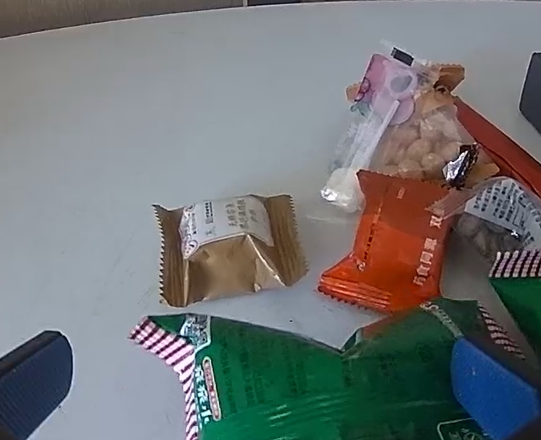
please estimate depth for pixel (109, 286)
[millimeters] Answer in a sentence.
Its depth is about 259 mm.

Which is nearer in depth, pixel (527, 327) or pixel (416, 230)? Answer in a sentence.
That's pixel (527, 327).

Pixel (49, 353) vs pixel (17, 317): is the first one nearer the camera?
Yep.

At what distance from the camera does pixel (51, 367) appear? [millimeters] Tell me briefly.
130 mm or so.

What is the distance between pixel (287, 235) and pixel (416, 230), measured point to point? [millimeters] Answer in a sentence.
My estimate is 55 mm.

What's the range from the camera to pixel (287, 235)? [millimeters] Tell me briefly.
Somewhere near 253 mm.

